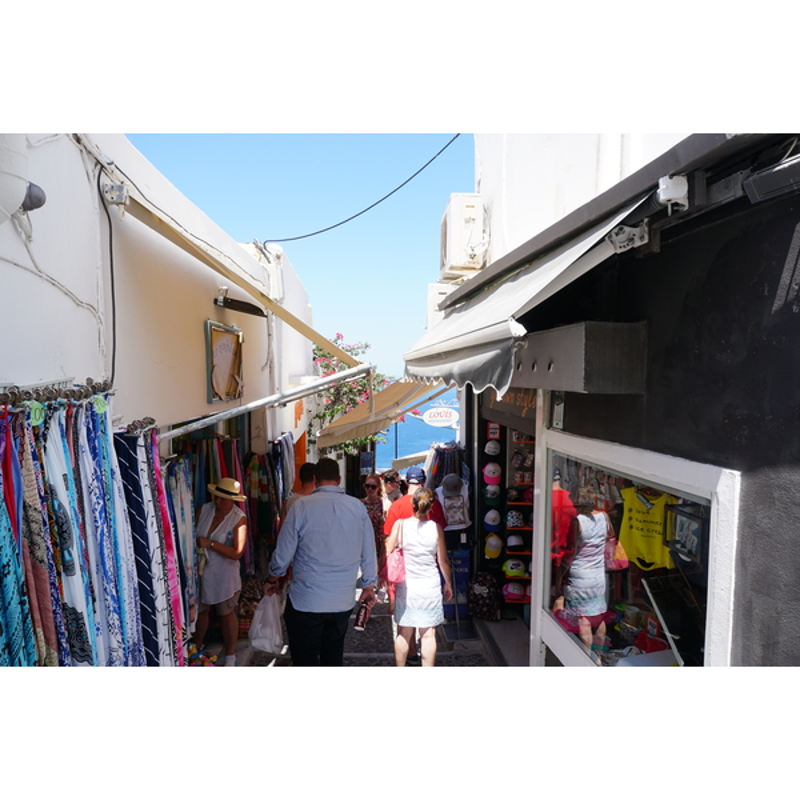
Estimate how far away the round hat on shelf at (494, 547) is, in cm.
712.5
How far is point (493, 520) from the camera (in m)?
7.27
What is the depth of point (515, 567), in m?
6.89
